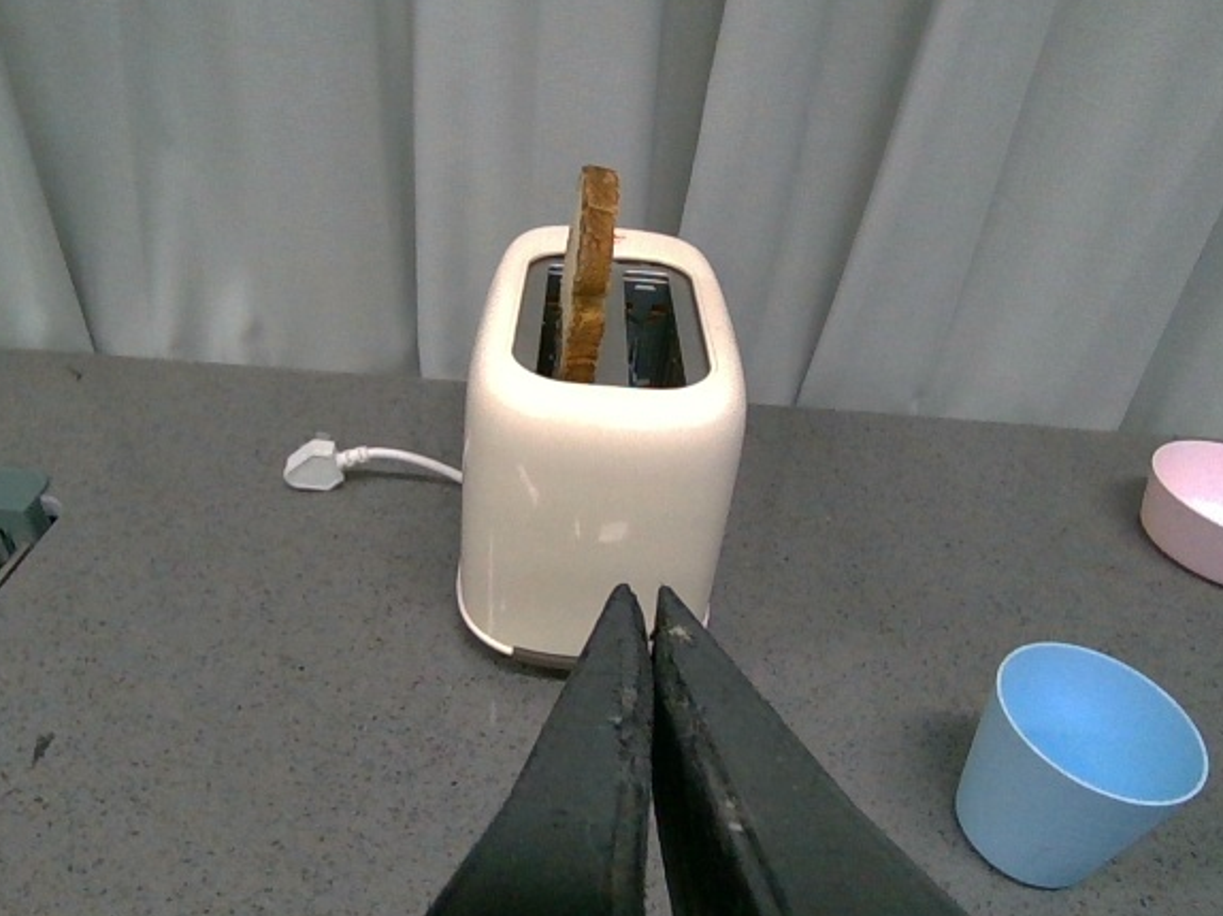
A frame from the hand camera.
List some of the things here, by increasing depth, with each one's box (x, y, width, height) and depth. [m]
- bread slice: [556, 166, 64, 217], 0.352 m
- blue cup: [955, 643, 253, 245], 0.373 m
- white toaster: [456, 226, 290, 441], 0.374 m

